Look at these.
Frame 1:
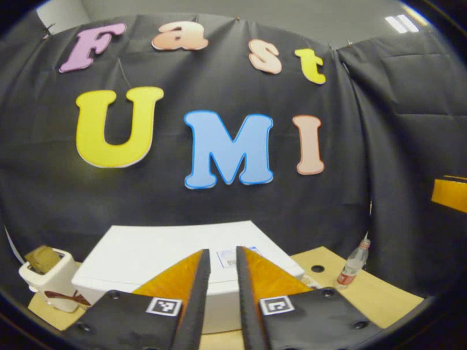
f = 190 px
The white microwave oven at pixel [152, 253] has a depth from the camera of 33.0 centimeters.
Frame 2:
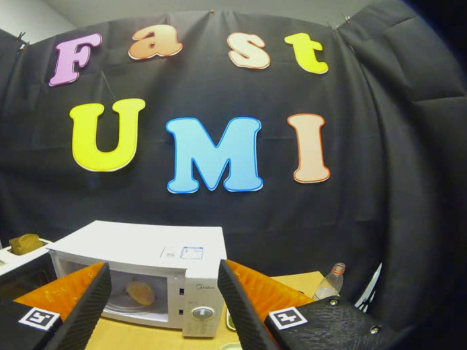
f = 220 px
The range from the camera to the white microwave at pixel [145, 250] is 41.8 centimeters.
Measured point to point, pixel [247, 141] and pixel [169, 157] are 30.1 centimeters apart.
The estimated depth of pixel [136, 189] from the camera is 72.2 centimeters.
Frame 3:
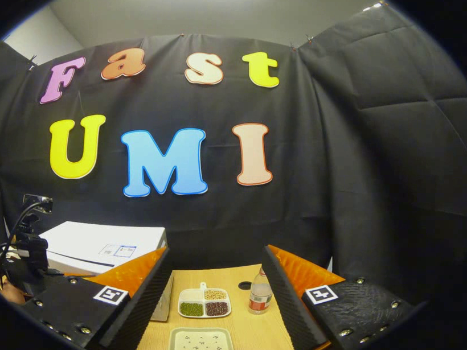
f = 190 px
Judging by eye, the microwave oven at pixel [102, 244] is 36.2 centimeters from the camera.
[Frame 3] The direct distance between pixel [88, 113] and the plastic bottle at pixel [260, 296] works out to 99.7 centimeters.
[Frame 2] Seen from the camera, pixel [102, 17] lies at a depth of 124.7 centimeters.
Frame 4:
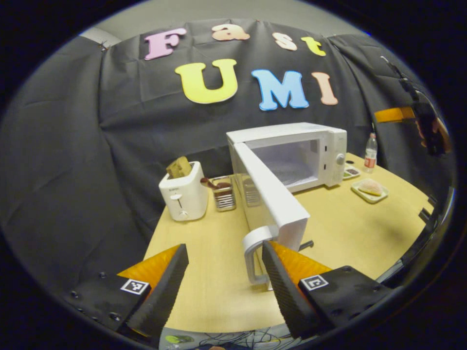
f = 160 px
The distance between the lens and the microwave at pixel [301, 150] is 66.8 centimeters.
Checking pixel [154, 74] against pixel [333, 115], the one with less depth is pixel [154, 74].
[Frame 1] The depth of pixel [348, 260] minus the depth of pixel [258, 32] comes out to -26.6 centimeters.
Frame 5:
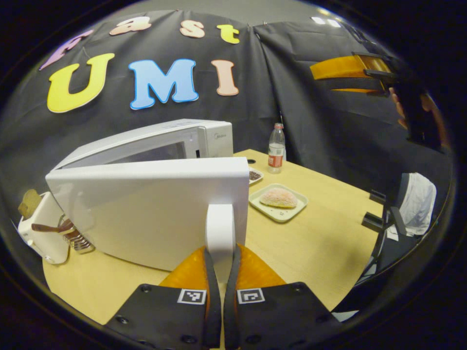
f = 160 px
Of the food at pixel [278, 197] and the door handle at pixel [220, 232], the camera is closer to the door handle.
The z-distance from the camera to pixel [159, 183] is 13.0 centimeters.
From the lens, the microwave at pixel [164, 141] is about 30.9 centimeters away.
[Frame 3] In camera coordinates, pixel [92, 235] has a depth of 40.2 centimeters.
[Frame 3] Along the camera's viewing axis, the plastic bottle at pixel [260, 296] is 35.9 centimeters out.
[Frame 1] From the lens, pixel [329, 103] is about 84.3 centimeters away.
